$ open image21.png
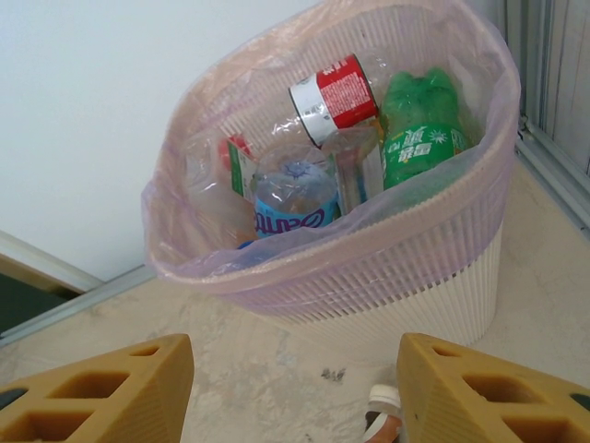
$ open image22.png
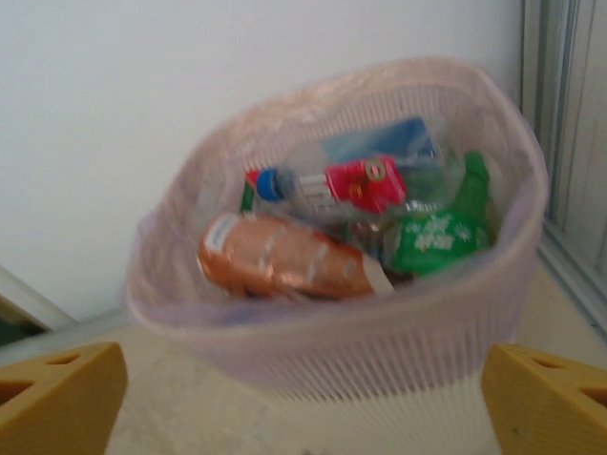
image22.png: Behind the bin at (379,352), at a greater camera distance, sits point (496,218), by 53 millimetres.
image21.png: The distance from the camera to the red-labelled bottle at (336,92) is 313 millimetres.
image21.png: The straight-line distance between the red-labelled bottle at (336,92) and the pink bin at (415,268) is 178 millimetres.
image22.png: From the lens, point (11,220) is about 623 millimetres away.
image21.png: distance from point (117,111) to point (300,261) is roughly 478 millimetres
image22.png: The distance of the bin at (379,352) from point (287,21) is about 412 millimetres.
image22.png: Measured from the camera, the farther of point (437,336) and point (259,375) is point (259,375).
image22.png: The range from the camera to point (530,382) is 76 millimetres.
